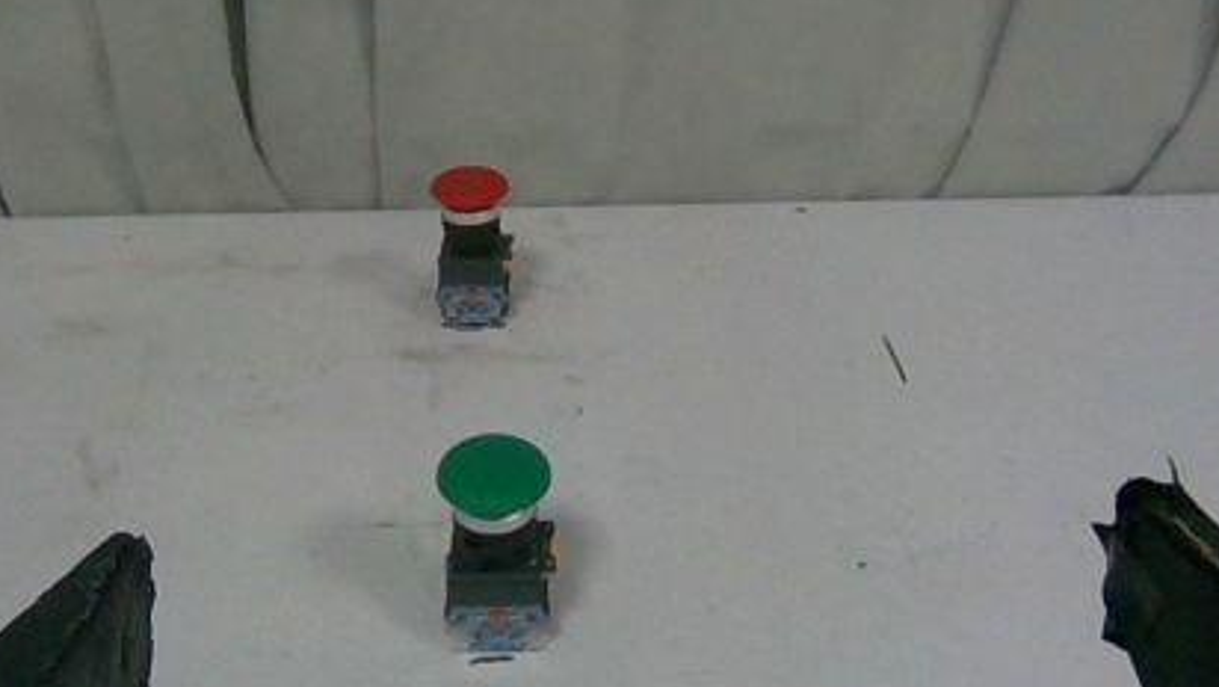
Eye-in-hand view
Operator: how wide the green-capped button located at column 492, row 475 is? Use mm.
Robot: 36 mm
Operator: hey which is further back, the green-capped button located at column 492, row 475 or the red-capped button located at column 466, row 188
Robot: the red-capped button
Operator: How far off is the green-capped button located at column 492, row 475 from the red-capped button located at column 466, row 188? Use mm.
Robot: 216 mm
